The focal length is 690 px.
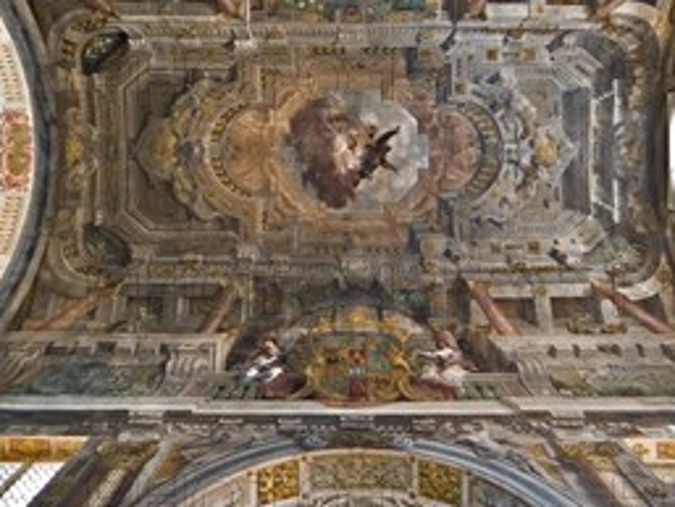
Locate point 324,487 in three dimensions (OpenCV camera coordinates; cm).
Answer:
(-17, 308, 998)

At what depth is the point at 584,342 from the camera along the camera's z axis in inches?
470

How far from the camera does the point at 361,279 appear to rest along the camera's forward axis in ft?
45.9

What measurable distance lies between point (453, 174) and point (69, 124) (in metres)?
7.99

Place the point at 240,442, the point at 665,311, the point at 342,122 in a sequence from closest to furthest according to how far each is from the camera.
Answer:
1. the point at 240,442
2. the point at 665,311
3. the point at 342,122

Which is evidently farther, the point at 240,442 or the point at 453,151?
the point at 453,151

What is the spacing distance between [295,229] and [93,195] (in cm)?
414

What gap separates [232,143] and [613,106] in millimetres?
7968

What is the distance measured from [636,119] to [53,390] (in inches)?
443

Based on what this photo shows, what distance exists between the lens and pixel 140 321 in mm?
13112

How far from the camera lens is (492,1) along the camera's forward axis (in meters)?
12.6

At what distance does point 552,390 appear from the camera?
10.6 m

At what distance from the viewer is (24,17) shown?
11.4 metres

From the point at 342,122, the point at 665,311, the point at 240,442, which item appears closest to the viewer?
the point at 240,442

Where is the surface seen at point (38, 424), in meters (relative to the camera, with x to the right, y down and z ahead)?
(-4.08, 2.25, 9.95)

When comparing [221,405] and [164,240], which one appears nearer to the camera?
[221,405]

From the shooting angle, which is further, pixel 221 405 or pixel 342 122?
pixel 342 122

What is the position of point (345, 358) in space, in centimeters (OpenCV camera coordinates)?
(13, 155, 1109)

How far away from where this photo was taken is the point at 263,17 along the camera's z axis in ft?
42.4

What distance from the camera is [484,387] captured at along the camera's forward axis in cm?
1058

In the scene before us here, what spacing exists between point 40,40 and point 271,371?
6985mm

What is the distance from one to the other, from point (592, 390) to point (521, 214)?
511 centimetres

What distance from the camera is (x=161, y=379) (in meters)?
11.1
